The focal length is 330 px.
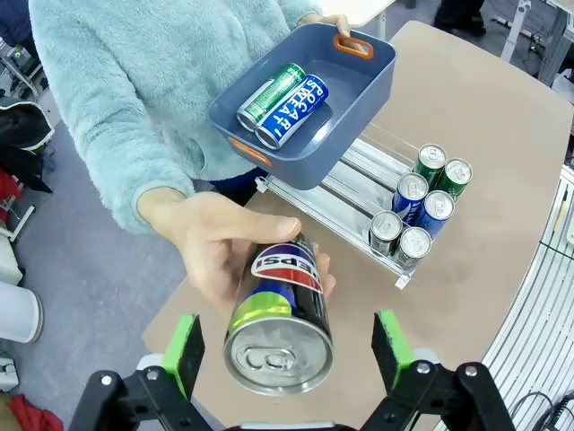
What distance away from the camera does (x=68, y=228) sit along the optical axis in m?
1.897

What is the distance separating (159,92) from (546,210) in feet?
2.731

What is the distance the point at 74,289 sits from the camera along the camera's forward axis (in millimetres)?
1703

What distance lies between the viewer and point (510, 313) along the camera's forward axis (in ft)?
2.060

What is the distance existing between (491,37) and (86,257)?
10.975 ft

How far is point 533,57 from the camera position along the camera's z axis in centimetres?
178.1

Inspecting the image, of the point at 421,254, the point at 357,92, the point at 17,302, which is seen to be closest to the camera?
the point at 421,254

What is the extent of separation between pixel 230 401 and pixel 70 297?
5.569 ft

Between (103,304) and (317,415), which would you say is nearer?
(317,415)

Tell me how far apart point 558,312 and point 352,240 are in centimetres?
60.4

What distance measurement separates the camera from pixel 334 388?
545 mm

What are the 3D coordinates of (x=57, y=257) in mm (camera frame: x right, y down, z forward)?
(-1587, 270, 1823)

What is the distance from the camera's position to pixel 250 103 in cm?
49.4

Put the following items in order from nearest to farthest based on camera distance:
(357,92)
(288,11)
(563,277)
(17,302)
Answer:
(357,92), (288,11), (563,277), (17,302)

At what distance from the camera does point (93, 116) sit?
1.276 ft

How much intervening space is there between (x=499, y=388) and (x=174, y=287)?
1515 millimetres

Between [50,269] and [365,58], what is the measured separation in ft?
7.509

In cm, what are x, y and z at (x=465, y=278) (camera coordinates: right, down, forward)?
(35.1, 12.0, 56.8)

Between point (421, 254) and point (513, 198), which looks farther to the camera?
point (513, 198)

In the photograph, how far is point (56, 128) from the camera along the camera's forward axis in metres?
2.386

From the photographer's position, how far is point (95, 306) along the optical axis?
1637 mm

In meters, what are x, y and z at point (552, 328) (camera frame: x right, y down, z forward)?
(0.673, 0.279, 0.586)

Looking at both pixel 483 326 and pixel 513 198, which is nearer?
pixel 483 326
